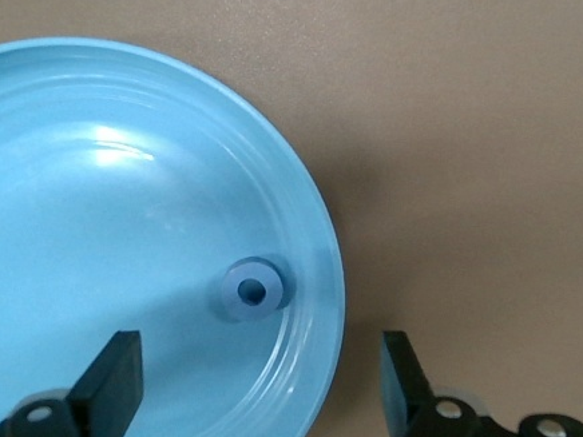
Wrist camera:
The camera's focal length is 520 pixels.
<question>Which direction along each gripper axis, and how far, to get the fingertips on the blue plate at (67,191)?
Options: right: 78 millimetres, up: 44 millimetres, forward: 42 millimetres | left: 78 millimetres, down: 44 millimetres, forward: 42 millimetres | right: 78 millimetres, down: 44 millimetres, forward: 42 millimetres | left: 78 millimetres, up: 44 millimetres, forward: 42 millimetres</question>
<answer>left: 78 millimetres, up: 44 millimetres, forward: 42 millimetres</answer>
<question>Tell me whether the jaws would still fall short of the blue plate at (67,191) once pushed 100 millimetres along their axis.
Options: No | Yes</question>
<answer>No</answer>
